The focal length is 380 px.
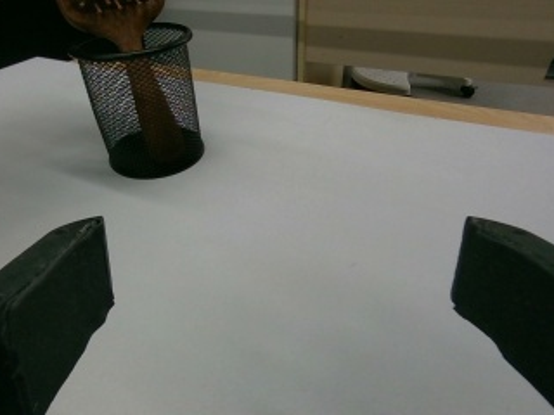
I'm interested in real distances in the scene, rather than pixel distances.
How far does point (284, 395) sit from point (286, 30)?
145.2 centimetres

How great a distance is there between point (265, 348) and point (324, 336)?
0.097 feet

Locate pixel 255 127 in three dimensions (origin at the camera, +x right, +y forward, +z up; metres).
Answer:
(-0.022, 0.368, 0.079)

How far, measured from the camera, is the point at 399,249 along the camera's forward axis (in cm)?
23.4

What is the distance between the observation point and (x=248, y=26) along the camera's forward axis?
1463mm

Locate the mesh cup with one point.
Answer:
[99, 95]

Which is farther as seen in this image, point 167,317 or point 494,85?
point 494,85

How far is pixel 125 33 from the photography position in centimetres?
27.9

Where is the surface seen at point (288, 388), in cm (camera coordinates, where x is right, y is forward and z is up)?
(0.5, 16.5, -7.9)

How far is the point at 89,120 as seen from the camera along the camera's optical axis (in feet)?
1.27

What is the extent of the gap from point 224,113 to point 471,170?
0.24 meters

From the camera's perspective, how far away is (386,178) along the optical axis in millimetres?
295

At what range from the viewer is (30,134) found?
1.187 ft

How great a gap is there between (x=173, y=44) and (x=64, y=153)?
0.528 feet

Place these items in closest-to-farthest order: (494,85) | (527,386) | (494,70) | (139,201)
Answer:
(527,386)
(139,201)
(494,70)
(494,85)

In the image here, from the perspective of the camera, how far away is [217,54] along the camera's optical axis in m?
1.59

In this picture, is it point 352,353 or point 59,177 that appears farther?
point 59,177

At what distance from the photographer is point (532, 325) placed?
0.07m
